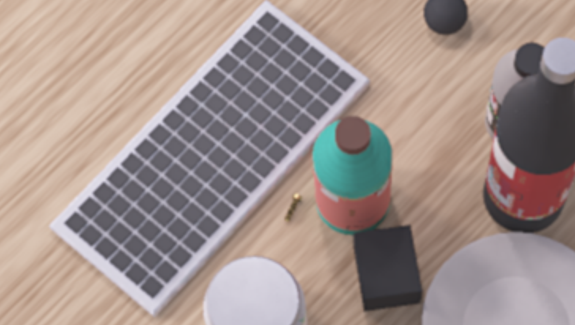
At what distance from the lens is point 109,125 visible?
1.54 m

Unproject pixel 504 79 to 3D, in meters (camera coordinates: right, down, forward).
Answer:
(0.189, -0.072, 1.426)

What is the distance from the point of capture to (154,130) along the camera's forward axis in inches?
59.91

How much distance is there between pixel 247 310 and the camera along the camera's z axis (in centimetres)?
137.2

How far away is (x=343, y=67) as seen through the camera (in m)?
1.54

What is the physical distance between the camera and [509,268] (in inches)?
57.84

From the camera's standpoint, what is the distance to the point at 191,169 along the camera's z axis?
1.51 m

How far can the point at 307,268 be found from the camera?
4.869 ft

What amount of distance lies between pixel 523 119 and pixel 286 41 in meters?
0.33

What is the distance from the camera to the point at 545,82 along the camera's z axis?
4.081ft

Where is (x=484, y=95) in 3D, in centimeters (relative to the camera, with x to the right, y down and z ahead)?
(18.5, -6.3, 154.0)

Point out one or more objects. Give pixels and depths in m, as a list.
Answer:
- ball [446,13]: 1.528 m
- plate [518,324]: 1.453 m
- bottle [353,175]: 1.378 m
